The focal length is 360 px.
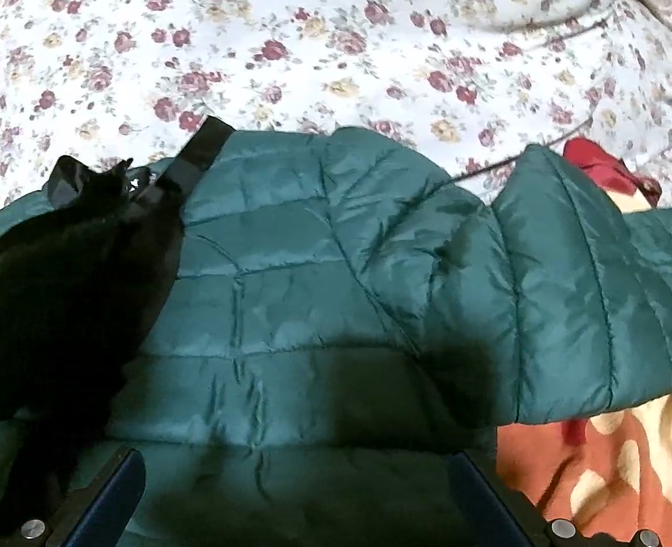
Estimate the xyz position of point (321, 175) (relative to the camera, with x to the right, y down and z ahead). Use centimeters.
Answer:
(-0.9, -6.8, 24.4)

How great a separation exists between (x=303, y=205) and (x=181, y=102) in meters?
0.187

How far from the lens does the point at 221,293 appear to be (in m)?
0.206

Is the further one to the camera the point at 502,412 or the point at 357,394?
the point at 357,394

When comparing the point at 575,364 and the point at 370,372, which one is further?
the point at 370,372

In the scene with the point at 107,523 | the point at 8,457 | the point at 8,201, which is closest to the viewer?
the point at 107,523

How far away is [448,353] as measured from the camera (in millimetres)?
153

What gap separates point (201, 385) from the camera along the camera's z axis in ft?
0.553

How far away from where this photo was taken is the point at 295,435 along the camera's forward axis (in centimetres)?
14.9

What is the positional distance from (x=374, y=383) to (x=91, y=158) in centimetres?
35.1

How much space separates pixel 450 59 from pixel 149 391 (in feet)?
1.303

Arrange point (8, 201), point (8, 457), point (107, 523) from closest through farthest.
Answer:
point (107, 523), point (8, 457), point (8, 201)

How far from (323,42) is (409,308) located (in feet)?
0.954

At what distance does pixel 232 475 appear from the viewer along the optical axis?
13.2cm

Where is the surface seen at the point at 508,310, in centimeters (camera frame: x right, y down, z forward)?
(7.6, 1.3, 14.5)

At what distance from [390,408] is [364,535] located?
0.058m

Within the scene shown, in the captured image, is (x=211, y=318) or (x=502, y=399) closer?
(x=502, y=399)

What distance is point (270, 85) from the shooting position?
309 mm

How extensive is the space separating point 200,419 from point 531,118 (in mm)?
389

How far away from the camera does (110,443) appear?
14.1 centimetres

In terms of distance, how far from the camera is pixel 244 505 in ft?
0.396

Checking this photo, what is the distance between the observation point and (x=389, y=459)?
138 mm

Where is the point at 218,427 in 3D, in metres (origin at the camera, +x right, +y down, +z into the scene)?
(-0.055, 0.072, 0.152)
